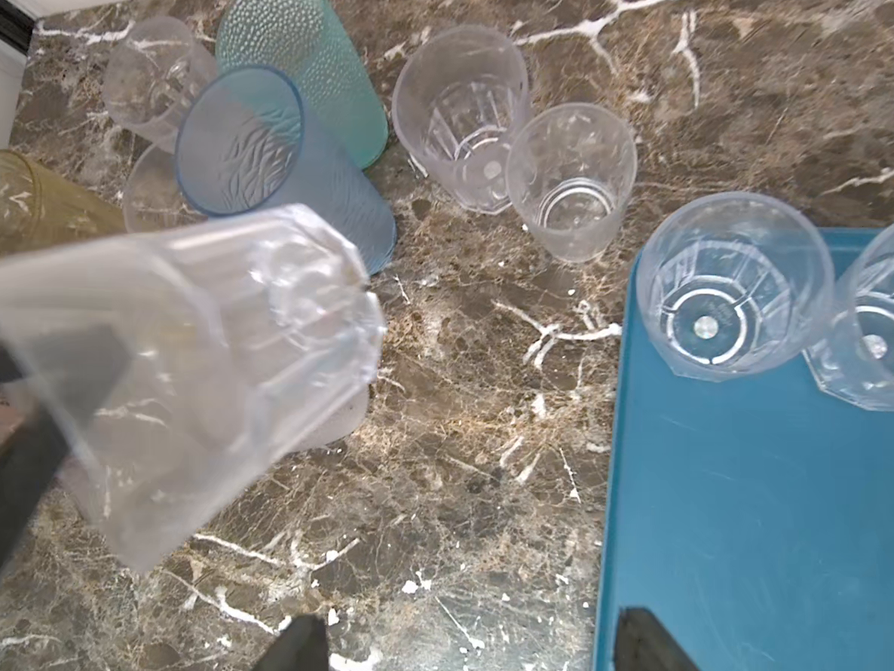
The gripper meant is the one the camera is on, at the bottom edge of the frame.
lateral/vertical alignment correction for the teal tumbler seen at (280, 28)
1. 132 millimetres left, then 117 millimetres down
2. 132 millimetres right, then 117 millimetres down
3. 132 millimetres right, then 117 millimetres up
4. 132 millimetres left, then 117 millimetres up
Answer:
4
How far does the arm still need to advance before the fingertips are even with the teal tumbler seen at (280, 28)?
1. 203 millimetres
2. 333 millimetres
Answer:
2
